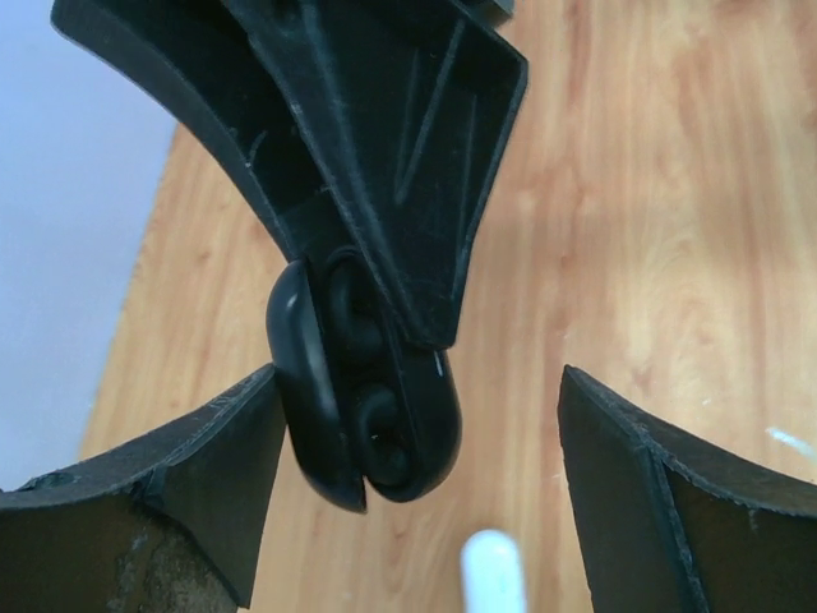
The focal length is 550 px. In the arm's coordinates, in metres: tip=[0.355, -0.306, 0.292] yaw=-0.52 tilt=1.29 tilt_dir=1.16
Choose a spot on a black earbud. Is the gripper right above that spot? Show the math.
Black earbud: pixel (369, 395)
Going straight down, the gripper lands at: (424, 376)
Error right in the picture ~ -0.008 m
Error up in the picture ~ -0.009 m
Picture right, in the arm's axes = (cos(yaw), sin(yaw)) = (cos(-0.52), sin(-0.52)) = (0.868, -0.497)
Picture up, in the arm's axes = (-sin(yaw), cos(yaw)) = (0.497, 0.868)
Move = error right * picture right + error up * picture up = -0.008 * (0.868, -0.497) + (-0.009) * (0.497, 0.868) = (-0.011, -0.004) m
Goal = tip + move = (0.355, -0.306) + (-0.011, -0.004) = (0.344, -0.310) m
Distance to move = sqrt((-0.011)**2 + (-0.004)**2) = 0.012 m
Lined up (within 0.02 m)? 0.012 < 0.02, so yes
